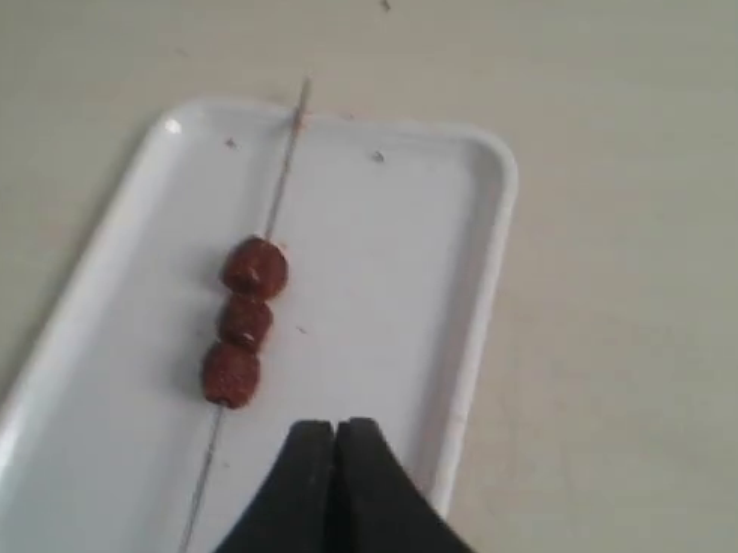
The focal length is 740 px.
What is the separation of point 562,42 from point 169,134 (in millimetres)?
216

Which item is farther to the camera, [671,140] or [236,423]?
[671,140]

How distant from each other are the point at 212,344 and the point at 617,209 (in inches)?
7.56

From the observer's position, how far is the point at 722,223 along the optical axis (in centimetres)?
33.2

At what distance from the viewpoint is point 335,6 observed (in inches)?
17.37

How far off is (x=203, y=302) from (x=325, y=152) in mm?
102

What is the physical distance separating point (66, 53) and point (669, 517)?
0.41m

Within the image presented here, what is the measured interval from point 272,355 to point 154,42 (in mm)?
235

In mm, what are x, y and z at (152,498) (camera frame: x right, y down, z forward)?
(-88, 90, 298)

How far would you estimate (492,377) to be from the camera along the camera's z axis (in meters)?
0.31

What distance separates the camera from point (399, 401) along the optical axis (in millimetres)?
305

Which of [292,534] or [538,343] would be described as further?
[538,343]

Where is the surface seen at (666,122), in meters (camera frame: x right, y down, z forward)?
(0.141, -0.073, 0.364)

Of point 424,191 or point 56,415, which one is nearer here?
point 56,415

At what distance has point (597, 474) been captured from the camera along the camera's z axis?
0.28 meters

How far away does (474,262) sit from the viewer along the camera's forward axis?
13.09 inches

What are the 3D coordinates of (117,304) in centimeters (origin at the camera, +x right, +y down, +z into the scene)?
(-12.0, 1.3, 34.7)

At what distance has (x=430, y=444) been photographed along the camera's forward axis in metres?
0.29

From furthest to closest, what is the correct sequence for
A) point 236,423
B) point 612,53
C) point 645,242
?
1. point 612,53
2. point 645,242
3. point 236,423

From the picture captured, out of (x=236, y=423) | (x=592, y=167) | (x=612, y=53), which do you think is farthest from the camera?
(x=612, y=53)

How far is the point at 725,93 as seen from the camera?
368 mm

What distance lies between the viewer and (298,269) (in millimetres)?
346

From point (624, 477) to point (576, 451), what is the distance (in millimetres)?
18
